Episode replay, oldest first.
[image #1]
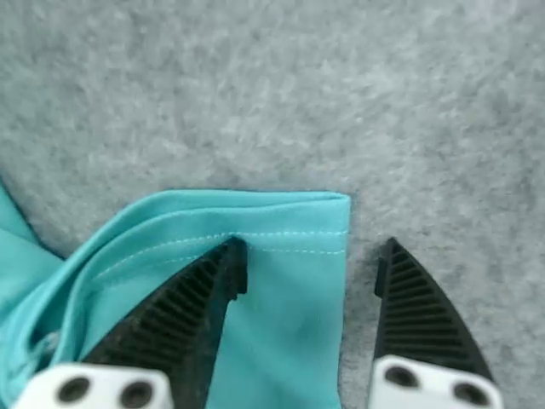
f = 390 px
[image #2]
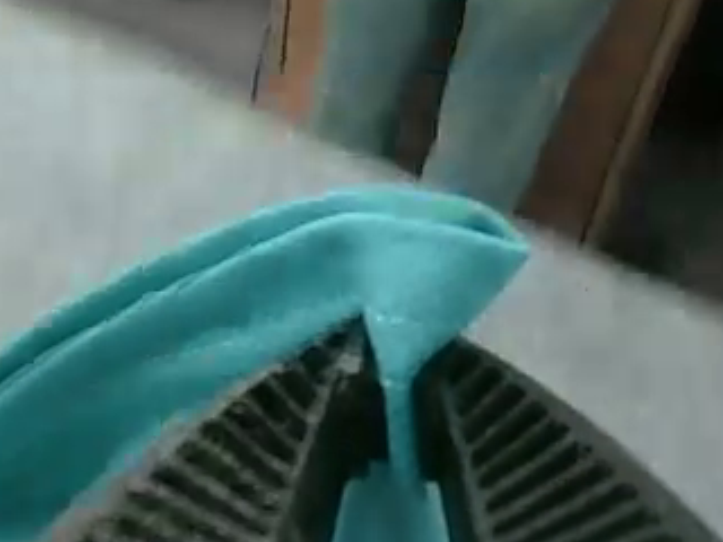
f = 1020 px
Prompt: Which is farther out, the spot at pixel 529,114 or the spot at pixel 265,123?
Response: The spot at pixel 529,114.

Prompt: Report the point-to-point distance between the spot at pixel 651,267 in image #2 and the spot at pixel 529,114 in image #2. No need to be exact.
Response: 626 millimetres.

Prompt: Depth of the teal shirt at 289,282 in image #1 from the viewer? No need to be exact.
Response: 121 millimetres.

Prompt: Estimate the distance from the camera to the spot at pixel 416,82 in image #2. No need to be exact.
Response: 1162 millimetres.

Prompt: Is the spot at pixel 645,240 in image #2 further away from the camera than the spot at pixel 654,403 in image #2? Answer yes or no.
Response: Yes.

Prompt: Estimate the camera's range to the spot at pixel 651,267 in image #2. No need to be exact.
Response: 1615 millimetres.

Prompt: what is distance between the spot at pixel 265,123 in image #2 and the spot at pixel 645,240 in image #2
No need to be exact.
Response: 1149 millimetres.

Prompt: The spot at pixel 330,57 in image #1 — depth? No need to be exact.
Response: 92 millimetres.

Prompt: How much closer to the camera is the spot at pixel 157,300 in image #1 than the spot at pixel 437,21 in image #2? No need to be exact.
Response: 990 millimetres.

